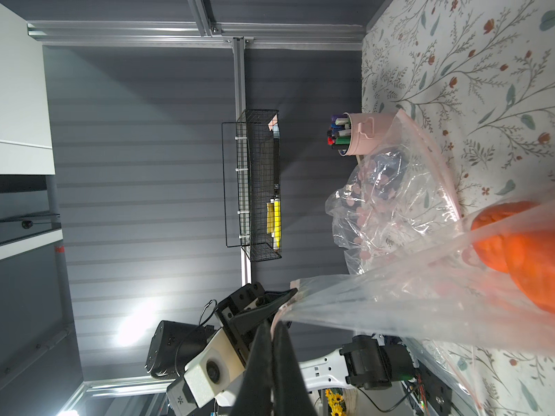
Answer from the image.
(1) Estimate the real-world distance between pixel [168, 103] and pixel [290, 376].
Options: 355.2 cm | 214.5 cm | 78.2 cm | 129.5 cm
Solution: 78.2 cm
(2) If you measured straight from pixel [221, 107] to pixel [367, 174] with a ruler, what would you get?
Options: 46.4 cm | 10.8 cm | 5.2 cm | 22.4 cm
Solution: 46.4 cm
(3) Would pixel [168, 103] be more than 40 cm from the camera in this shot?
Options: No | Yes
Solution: Yes
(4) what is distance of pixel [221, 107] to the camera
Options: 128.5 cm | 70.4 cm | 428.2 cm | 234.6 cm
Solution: 70.4 cm
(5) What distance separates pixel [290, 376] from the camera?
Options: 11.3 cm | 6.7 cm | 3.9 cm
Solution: 6.7 cm
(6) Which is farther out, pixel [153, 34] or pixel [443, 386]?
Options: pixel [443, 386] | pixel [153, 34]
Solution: pixel [153, 34]
